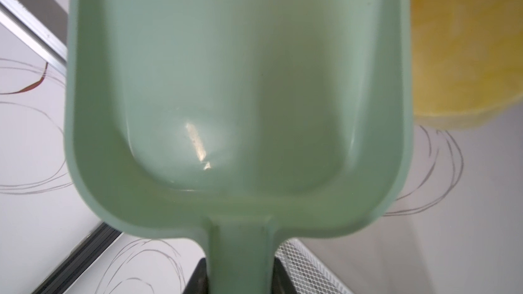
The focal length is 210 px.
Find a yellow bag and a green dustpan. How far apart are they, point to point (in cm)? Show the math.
Yellow bag: pixel (469, 79), depth ≈ 9.8 cm
Green dustpan: pixel (240, 121), depth ≈ 11.0 cm
Offset in the image plane ≈ 10.9 cm
Depth offset = 11.0 - 9.8 = 1.2 cm
Total distance = √(offset in the image plane² + depth offset²) = √(10.9² + 1.2²) = 11.0 cm
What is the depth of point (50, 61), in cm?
27.2
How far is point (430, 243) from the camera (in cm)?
24.1
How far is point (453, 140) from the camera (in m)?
0.28
